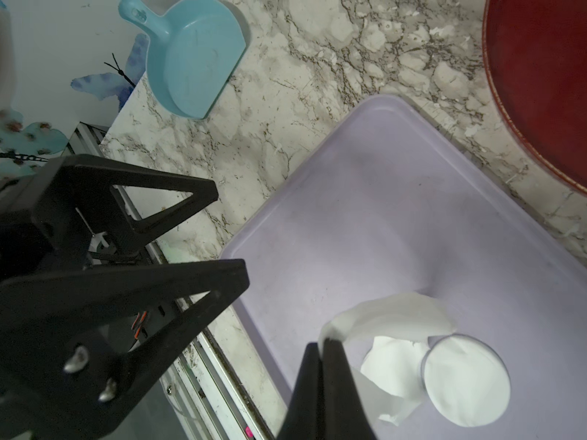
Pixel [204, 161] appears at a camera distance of 34.2 cm.
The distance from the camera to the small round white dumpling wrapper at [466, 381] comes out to 18.9 cm.
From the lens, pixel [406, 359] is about 21.2 cm away.
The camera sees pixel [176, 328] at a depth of 10.7 cm.
